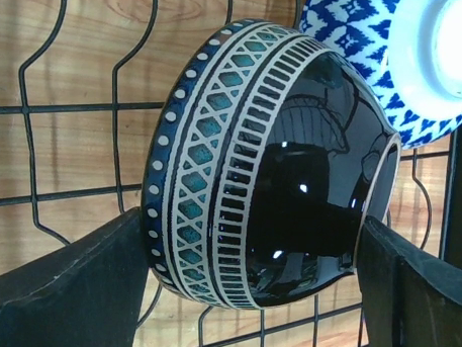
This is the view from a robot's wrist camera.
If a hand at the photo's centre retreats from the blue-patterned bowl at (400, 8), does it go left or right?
Left
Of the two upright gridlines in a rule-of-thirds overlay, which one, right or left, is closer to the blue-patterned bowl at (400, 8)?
Right
